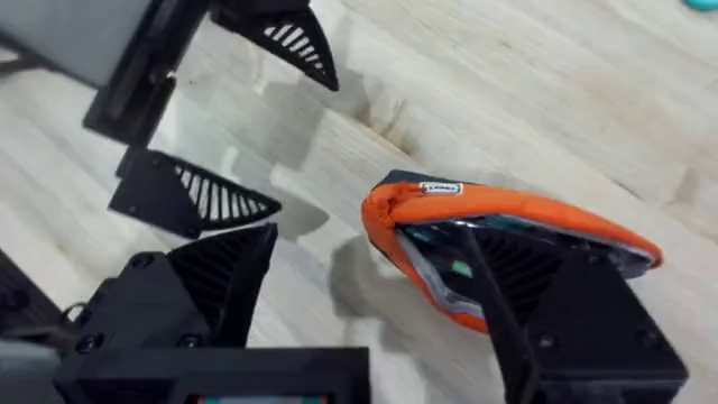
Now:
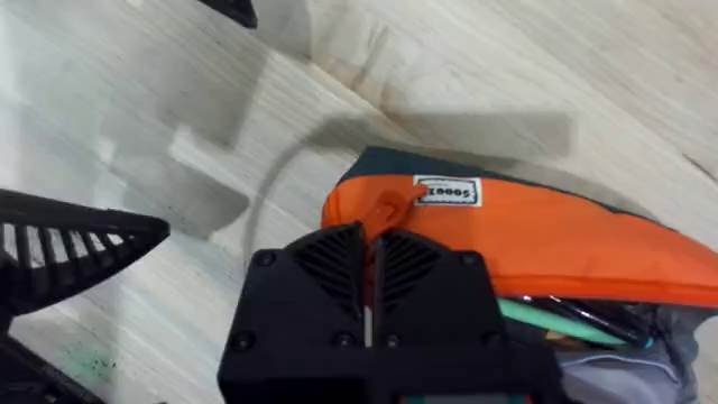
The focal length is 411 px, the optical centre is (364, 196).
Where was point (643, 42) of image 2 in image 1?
[574, 105]
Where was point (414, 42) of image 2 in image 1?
[423, 107]
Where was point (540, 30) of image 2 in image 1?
[504, 99]
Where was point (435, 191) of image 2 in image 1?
[433, 187]
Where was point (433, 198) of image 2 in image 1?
[432, 190]
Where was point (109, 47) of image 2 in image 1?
[235, 113]
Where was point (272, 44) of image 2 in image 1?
[333, 108]
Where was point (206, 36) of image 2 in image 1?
[294, 106]
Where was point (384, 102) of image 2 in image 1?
[403, 144]
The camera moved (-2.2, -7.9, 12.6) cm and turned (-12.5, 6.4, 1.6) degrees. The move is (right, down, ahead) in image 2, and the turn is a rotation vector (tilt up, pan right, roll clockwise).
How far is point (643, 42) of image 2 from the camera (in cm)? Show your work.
In image 1: (574, 105)
Lens distortion: small
Without the rotation = (574, 105) rotated by (12.5, -6.4, -1.6) degrees = (528, 6)
Disparity in x = 528 - 643 = -115 px
Pixels from centre = 528 - 364 = 164 px
Depth = (focal length * move right - pixels from centre * move ahead) / disparity = (411 * (-2.2) - 164 * 12.6) / (-115) = (-904.2 - 2066.4) / (-115) = -2970.6 / (-115) = 25.8 cm
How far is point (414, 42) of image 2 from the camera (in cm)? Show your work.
In image 1: (423, 107)
Lens distortion: small
Without the rotation = (423, 107) rotated by (12.5, -6.4, -1.6) degrees = (375, 7)
Disparity in x = 375 - 414 = -39 px
Pixels from centre = 375 - 364 = 11 px
Depth = (focal length * move right - pixels from centre * move ahead) / disparity = (411 * (-2.2) - 11 * 12.6) / (-39) = (-904.2 - 138.6) / (-39) = -1042.8 / (-39) = 26.7 cm
